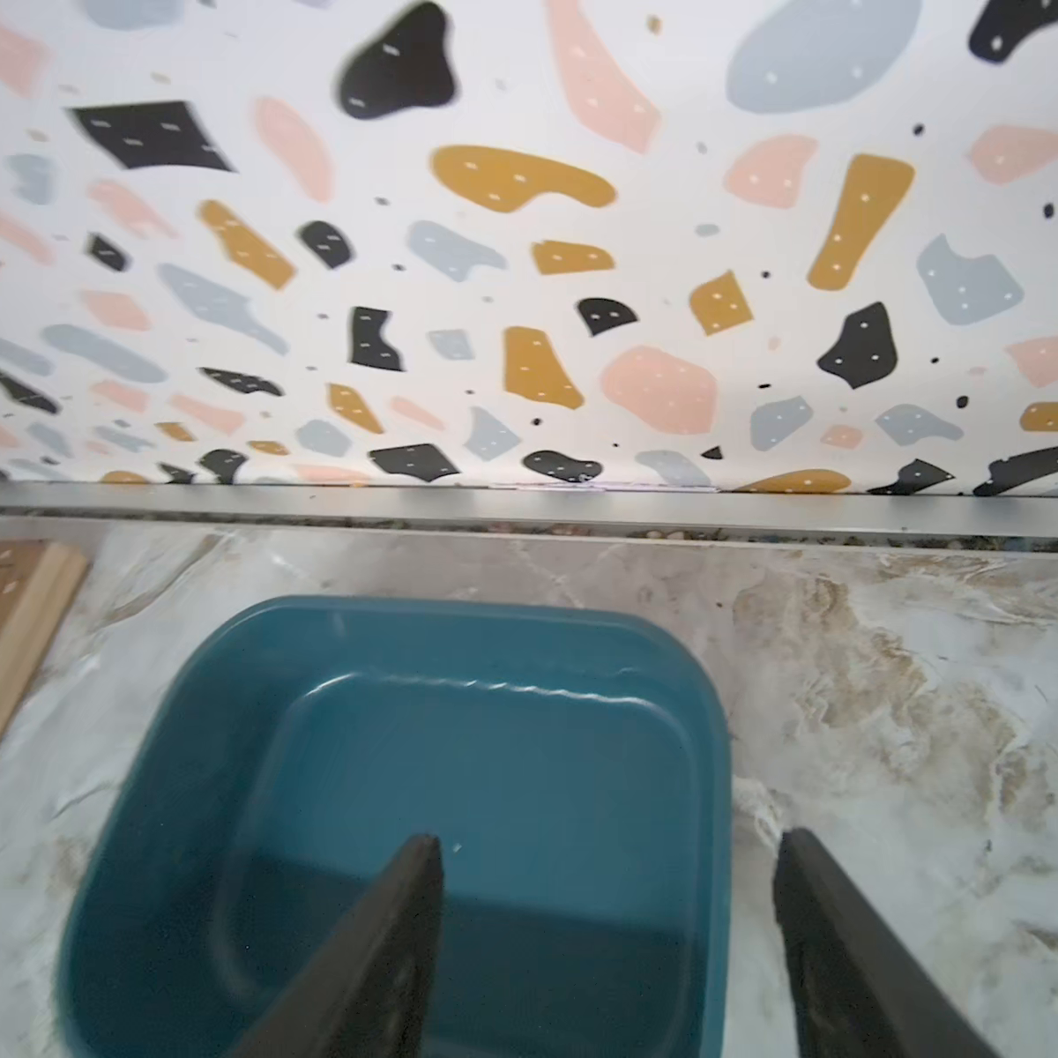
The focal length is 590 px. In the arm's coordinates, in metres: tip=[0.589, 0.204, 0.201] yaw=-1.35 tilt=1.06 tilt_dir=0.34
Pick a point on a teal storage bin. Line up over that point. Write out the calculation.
Teal storage bin: pixel (525, 733)
Where the gripper would land: (706, 912)
Error right in the picture ≈ -0.080 m
Error up in the picture ≈ 0.068 m
Picture right, in the arm's axes = (cos(yaw), sin(yaw)) = (cos(-1.35), sin(-1.35)) = (0.219, -0.976)
Picture up, in the arm's axes = (-sin(yaw), cos(yaw)) = (0.976, 0.219)
Move = error right · picture right + error up · picture up = -0.080 · (0.219, -0.976) + 0.068 · (0.976, 0.219) = (0.049, 0.093) m
Target = tip + move = (0.589, 0.204) + (0.049, 0.093) = (0.638, 0.297) m
Distance to move = √(0.049² + 0.093²) = 0.105 m
Lined up to begin with (within 0.02 m)? 0.105 ≥ 0.02, so no
